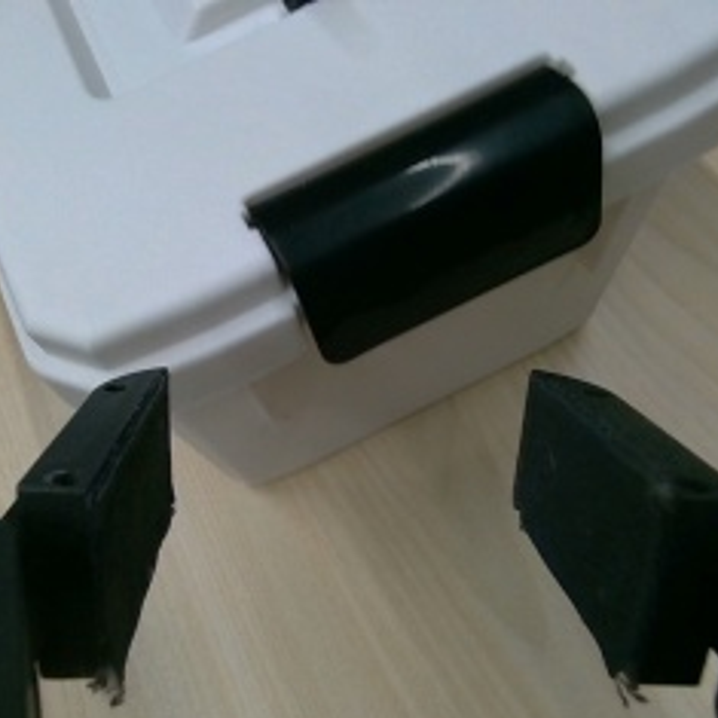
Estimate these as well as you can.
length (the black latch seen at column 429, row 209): 7cm
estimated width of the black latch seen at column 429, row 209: 4cm
